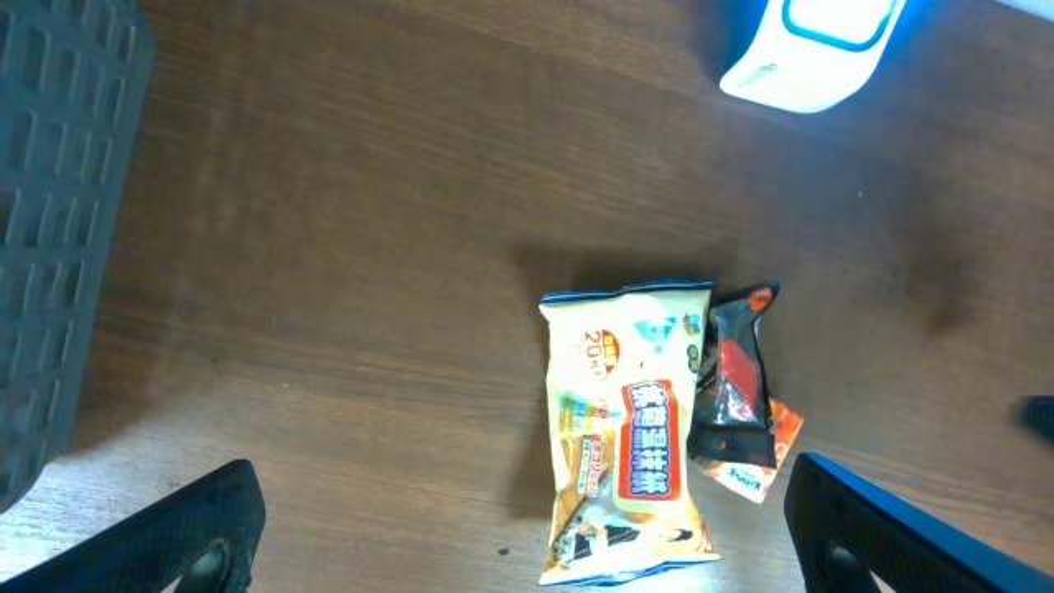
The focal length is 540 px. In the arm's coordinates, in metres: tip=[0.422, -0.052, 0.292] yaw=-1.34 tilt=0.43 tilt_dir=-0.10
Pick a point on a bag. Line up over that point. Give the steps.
Bag: pixel (634, 437)
Where the gripper would land: (466, 324)
Error right in the image ≈ 0.117 m
Error up in the image ≈ -0.077 m
Image right, in the arm's axes = (cos(yaw), sin(yaw)) = (cos(-1.34), sin(-1.34)) = (0.229, -0.973)
Image up, in the arm's axes = (-sin(yaw), cos(yaw)) = (0.973, 0.229)
Move = error right × image right + error up × image up = 0.117 × (0.229, -0.973) + (-0.077) × (0.973, 0.229) = (-0.048, -0.131) m
Target = tip + move = (0.422, -0.052) + (-0.048, -0.131) = (0.374, -0.183) m
Length of the move = √((-0.048)² + (-0.131)²) = 0.140 m
Lined up before the move (within 0.02 m)? 0.140 ≥ 0.02, so no
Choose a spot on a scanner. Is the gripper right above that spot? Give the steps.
Scanner: pixel (817, 40)
Where the gripper would land: (466, 324)
Error right in the image ≈ 0.223 m
Error up in the image ≈ 0.192 m
Image right, in the arm's axes = (cos(yaw), sin(yaw)) = (cos(-1.34), sin(-1.34)) = (0.229, -0.973)
Image up, in the arm's axes = (-sin(yaw), cos(yaw)) = (0.973, 0.229)
Move = error right × image right + error up × image up = 0.223 × (0.229, -0.973) + 0.192 × (0.973, 0.229) = (0.238, -0.173) m
Target = tip + move = (0.422, -0.052) + (0.238, -0.173) = (0.660, -0.225) m
Length of the move = √(0.238² + (-0.173)²) = 0.294 m
Lined up (within 0.02 m)? 0.294 ≥ 0.02, so no
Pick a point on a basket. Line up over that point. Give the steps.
Basket: pixel (60, 214)
Where the gripper would land: (466, 324)
Error right in the image ≈ -0.230 m
Error up in the image ≈ 0.067 m
Image right, in the arm's axes = (cos(yaw), sin(yaw)) = (cos(-1.34), sin(-1.34)) = (0.229, -0.973)
Image up, in the arm's axes = (-sin(yaw), cos(yaw)) = (0.973, 0.229)
Move = error right × image right + error up × image up = -0.230 × (0.229, -0.973) + 0.067 × (0.973, 0.229) = (0.013, 0.239) m
Target = tip + move = (0.422, -0.052) + (0.013, 0.239) = (0.435, 0.187) m
Length of the move = √(0.013² + 0.239²) = 0.239 m
Lined up before the move (within 0.02 m)? 0.239 ≥ 0.02, so no
